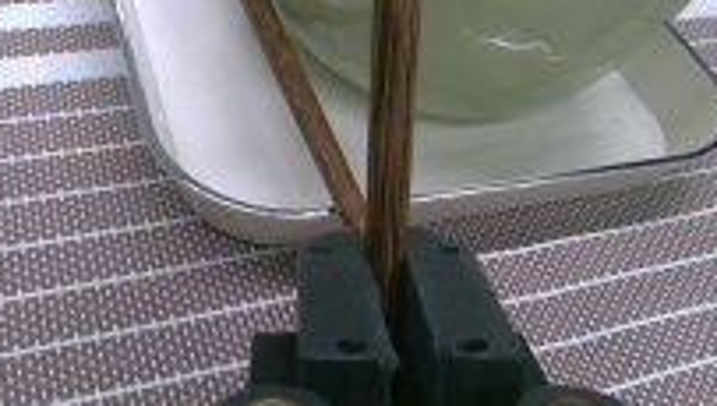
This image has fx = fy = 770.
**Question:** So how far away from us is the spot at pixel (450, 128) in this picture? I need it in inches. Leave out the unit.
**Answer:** 8

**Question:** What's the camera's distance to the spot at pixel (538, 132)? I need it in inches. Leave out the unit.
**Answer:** 8

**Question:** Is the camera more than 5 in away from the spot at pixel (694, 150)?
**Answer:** Yes

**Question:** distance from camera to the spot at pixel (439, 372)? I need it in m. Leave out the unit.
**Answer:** 0.08

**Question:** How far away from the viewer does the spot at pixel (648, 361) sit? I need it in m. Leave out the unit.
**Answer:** 0.17

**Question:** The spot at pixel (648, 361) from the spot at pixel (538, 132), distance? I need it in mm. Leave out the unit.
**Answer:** 69

